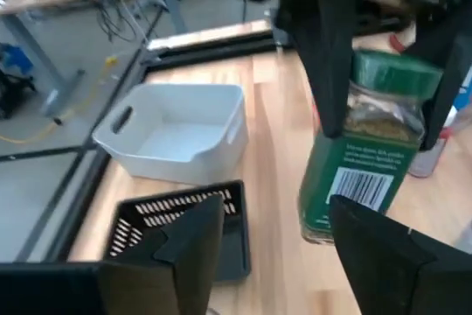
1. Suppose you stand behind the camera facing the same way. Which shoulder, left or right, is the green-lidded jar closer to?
Right
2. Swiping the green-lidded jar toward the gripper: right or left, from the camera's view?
Left
